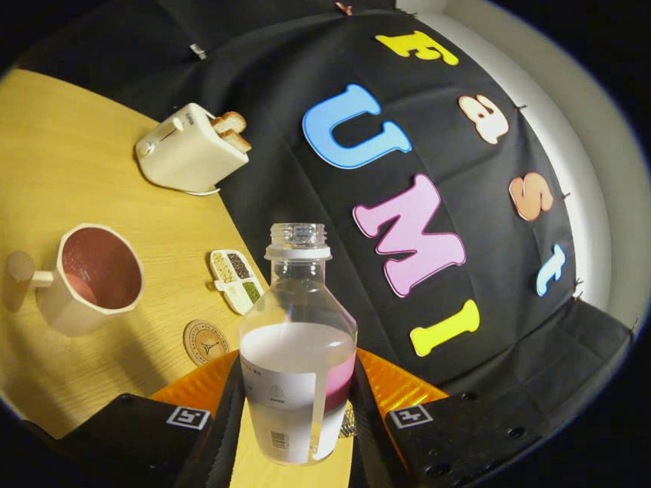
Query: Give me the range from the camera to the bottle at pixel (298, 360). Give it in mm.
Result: 92 millimeters
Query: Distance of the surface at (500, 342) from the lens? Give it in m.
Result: 0.775 meters
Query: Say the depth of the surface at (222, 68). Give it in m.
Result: 0.719 meters
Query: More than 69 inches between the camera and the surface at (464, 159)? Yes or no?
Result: No
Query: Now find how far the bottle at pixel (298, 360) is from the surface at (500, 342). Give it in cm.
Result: 110.3 centimeters
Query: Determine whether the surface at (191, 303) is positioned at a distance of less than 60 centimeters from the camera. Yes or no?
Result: Yes
